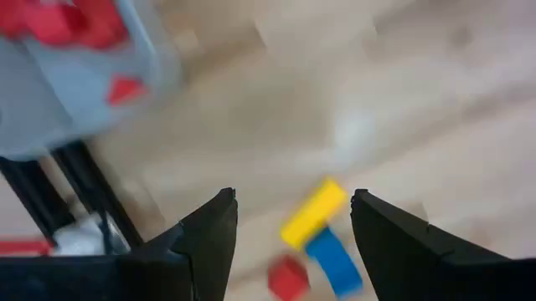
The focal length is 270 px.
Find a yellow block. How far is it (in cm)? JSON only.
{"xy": [324, 203], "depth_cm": 25.8}
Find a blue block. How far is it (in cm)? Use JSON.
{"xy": [324, 249], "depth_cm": 26.0}
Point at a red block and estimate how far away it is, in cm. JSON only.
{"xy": [287, 272], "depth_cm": 25.8}
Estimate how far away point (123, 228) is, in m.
0.268
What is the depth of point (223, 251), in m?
0.083
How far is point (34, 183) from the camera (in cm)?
26.1
